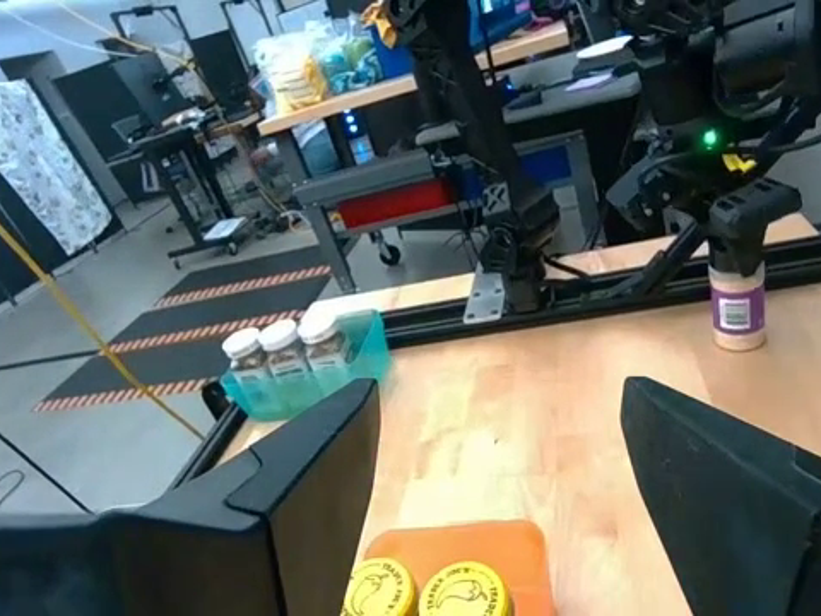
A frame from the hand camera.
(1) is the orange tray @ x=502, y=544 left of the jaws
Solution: No
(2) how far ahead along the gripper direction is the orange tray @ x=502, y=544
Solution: 19.9 cm or so.
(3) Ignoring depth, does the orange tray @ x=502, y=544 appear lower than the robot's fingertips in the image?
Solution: Yes.
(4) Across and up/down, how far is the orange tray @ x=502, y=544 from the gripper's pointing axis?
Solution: The gripper should go 2.8 cm right and 21.7 cm down.
